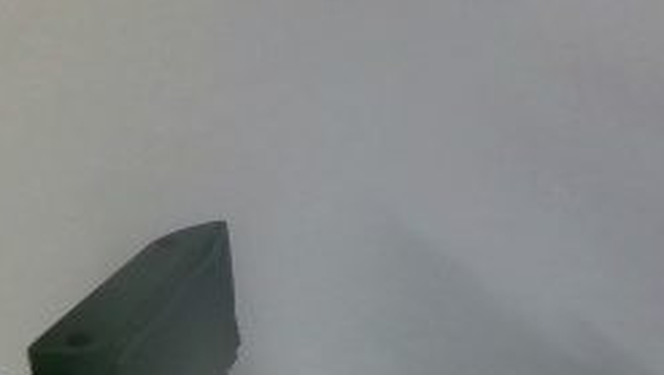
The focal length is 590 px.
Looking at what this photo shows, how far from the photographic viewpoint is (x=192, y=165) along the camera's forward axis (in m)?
0.18

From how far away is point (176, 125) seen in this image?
19.4 centimetres

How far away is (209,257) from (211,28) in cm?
14.6

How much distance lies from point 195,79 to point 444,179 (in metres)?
0.09

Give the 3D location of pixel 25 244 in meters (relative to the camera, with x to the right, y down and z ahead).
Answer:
(-0.088, 0.017, 0.183)

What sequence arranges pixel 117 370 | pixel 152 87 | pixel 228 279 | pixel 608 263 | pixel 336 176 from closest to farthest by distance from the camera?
pixel 117 370 < pixel 228 279 < pixel 608 263 < pixel 336 176 < pixel 152 87

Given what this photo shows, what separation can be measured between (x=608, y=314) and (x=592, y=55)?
81 mm

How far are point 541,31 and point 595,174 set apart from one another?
55 mm

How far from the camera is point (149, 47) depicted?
217mm

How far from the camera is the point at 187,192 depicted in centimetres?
17.8

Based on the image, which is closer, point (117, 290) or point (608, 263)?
point (117, 290)

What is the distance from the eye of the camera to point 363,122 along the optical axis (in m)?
0.17

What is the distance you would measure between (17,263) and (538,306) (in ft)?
0.48

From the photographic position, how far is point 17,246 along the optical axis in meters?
0.18

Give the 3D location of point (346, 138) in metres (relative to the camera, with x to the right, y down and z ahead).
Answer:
(0.005, -0.014, 0.174)

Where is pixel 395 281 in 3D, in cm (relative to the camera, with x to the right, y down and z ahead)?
(1.6, 2.4, 14.6)

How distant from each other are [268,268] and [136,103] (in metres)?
0.08

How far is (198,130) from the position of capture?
19.0 cm

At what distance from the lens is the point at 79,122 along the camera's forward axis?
20.5cm

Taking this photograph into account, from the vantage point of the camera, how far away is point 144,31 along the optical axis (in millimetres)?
223

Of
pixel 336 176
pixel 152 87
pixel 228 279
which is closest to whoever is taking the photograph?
pixel 228 279

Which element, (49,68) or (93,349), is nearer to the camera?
(93,349)

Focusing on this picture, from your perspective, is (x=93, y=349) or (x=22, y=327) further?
(x=22, y=327)
